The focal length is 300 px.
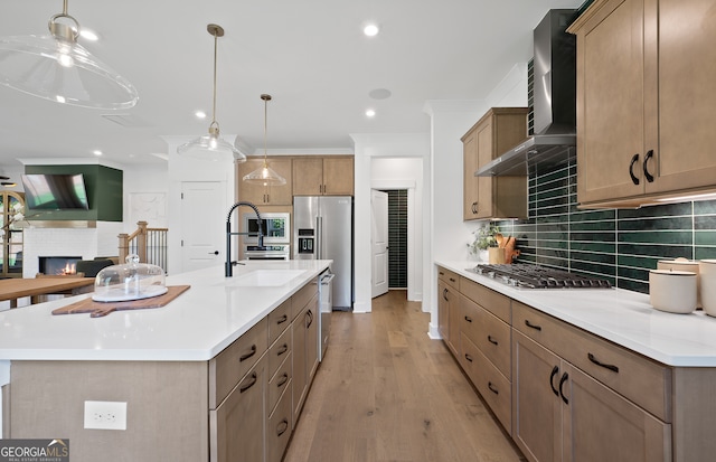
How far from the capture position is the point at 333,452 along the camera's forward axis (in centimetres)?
164

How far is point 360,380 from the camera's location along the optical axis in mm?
2428

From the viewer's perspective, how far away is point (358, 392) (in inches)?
88.9

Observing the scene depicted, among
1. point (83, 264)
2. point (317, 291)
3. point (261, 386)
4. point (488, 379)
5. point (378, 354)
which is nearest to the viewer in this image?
point (261, 386)

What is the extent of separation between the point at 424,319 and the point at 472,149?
2365 millimetres

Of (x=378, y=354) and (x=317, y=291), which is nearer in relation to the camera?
(x=317, y=291)

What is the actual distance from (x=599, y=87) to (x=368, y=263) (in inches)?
139

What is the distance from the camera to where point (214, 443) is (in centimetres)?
81

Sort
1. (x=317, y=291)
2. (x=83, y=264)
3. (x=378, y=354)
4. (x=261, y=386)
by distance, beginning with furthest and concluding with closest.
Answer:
(x=83, y=264) → (x=378, y=354) → (x=317, y=291) → (x=261, y=386)

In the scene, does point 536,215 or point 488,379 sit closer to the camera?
point 488,379

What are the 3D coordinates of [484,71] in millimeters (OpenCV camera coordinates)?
(1160, -1461, 2775)

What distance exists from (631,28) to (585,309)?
1.14 m

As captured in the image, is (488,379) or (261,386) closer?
(261,386)

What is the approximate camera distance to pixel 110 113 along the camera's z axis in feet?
12.4

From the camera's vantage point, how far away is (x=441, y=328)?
325 cm

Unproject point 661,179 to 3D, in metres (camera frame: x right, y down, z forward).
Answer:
(1.09, -0.19, 1.09)

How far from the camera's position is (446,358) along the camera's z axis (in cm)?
287

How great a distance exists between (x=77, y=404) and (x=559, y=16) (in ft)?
9.97

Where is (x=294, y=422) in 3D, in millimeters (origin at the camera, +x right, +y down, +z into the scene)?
(-365, 1104, 1754)

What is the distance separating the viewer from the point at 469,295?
2.30m

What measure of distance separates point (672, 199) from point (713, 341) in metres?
0.69

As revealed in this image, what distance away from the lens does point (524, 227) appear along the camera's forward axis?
9.02 feet

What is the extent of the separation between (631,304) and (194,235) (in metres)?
5.14
